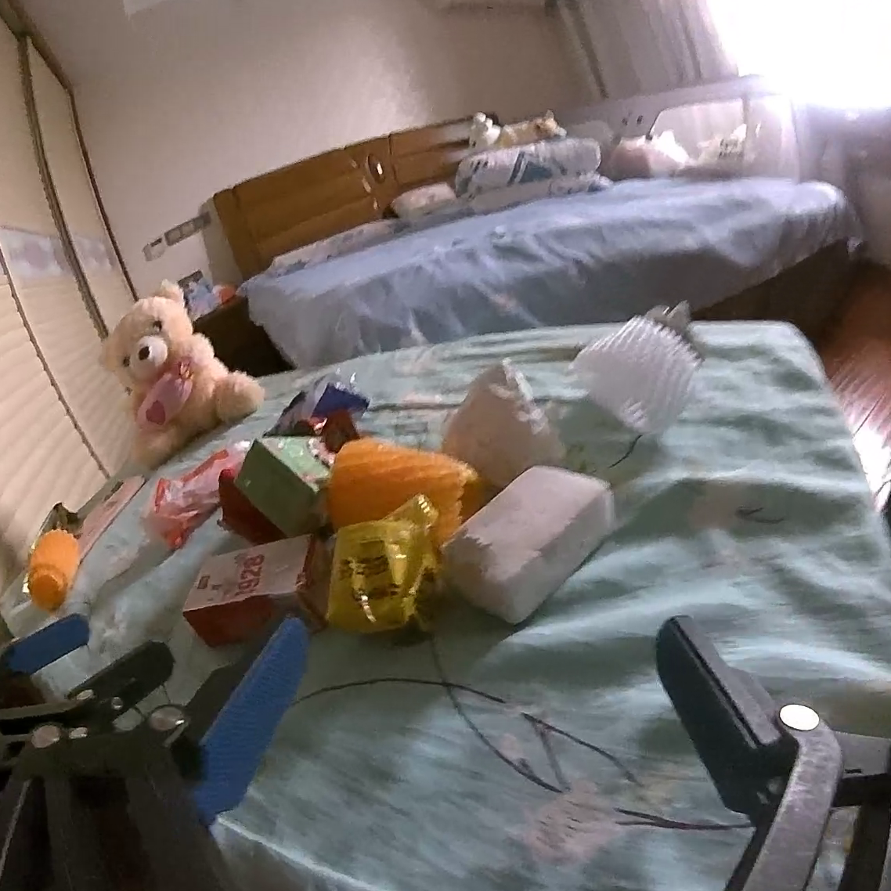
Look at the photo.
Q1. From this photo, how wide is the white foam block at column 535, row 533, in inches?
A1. 2 in

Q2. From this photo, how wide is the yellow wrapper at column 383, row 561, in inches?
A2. 2 in

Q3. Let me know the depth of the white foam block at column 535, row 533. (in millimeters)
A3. 212 mm

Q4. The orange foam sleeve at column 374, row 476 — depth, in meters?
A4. 0.24 m

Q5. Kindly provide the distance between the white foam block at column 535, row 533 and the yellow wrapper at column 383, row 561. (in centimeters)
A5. 7 cm

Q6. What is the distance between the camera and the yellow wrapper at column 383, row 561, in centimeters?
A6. 20 cm

